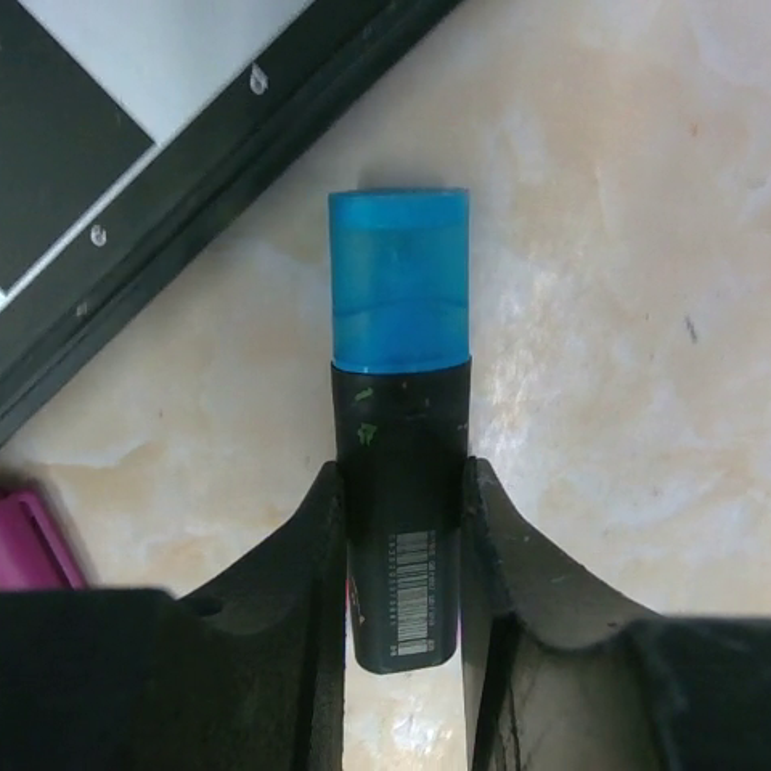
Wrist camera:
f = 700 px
For my lab report, what is the width of the blue pen cap at pixel [397, 228]? Answer in inches. Number only. 1.0
camera to the pink highlighter at pixel [10, 529] distance pls
Answer in inches. Number only. 5.4
